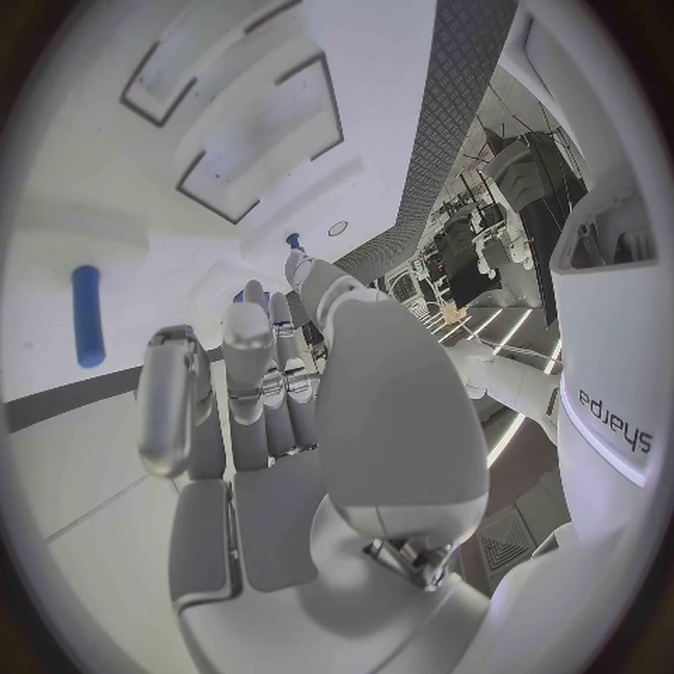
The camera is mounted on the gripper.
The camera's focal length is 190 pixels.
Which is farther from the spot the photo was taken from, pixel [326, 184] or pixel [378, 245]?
pixel [378, 245]

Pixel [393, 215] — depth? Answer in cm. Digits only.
23.7

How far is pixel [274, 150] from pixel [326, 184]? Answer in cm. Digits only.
6.4

